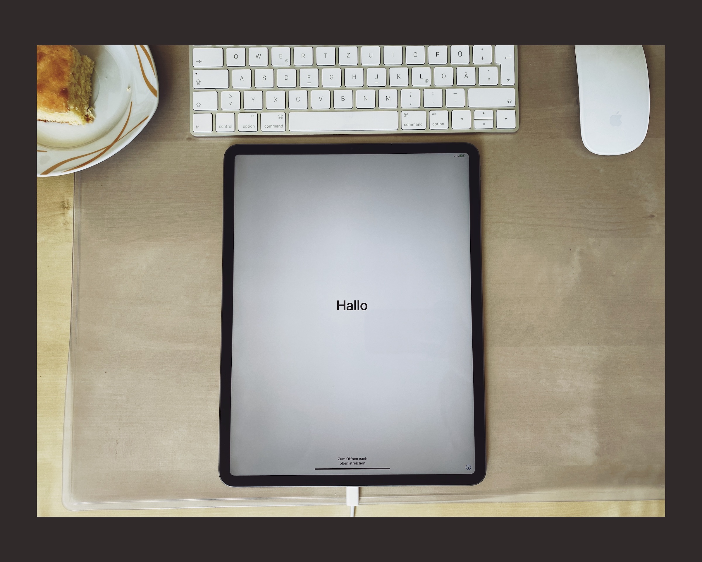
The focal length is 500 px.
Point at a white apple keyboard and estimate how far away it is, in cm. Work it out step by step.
Location: (353, 90)
Endpoints: (190, 90), (516, 87)
Size in pixels = √((516 − 190)² + (90 − 87)²) = 326 px
Real size ≈ 27.9 cm
Depth = focal length × real size ÷ size in pixels = 500 × 27.9 ÷ 326 = 42.8 cm
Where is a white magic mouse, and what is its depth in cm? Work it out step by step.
Location: (613, 97)
Endpoints: (610, 45), (616, 153)
Size in pixels = √((616 − 610)² + (153 − 45)²) = 108 px
Real size ≈ 9.0 cm
Depth = focal length × real size ÷ size in pixels = 500 × 9.0 ÷ 108 = 41.7 cm
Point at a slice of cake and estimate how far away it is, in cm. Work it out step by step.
Location: (63, 85)
Endpoints: (58, 45), (69, 123)
Size in pixels = √((69 − 58)² + (123 − 45)²) = 79 px
Real size ≈ 6.5 cm
Depth = focal length × real size ÷ size in pixels = 500 × 6.5 ÷ 79 = 41.1 cm
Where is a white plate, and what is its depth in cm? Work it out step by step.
Location: (111, 111)
Endpoints: (52, 174), (150, 51)
Size in pixels = √((150 − 52)² + (174 − 51)²) = 157 px
Real size ≈ 13.4 cm
Depth = focal length × real size ÷ size in pixels = 500 × 13.4 ÷ 157 = 42.7 cm
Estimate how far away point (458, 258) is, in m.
0.43
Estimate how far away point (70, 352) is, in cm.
42.8
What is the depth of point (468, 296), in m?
0.42
